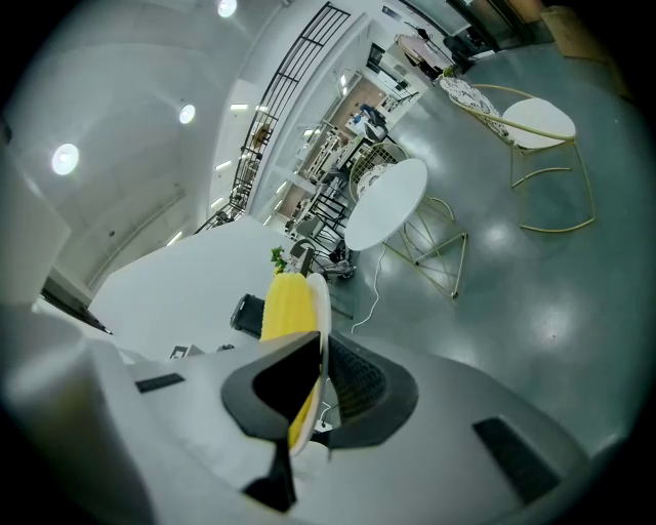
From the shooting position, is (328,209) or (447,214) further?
(328,209)

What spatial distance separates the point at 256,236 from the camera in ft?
12.14

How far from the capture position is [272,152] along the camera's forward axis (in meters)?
4.20

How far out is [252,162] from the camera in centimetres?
469.7

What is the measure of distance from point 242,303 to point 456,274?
2.49m

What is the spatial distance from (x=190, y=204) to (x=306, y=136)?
207.11 inches

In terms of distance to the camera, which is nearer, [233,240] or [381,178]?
[381,178]

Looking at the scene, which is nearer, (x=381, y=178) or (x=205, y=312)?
(x=381, y=178)

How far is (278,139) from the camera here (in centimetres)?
394.0

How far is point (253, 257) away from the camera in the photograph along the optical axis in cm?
318.8

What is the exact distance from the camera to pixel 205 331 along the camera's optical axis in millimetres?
1905

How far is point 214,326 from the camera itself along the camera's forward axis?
201.0 cm

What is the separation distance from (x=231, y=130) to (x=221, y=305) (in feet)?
18.73

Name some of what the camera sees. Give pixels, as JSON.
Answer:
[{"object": "plate", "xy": [320, 307]}, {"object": "corn", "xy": [285, 305]}]

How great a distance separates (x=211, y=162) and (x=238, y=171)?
1049mm

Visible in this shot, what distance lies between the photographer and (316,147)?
4586 millimetres

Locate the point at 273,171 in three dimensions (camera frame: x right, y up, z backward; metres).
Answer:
(-1.801, 2.929, -4.692)

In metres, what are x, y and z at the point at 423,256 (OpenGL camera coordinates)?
(0.734, 0.011, -1.055)
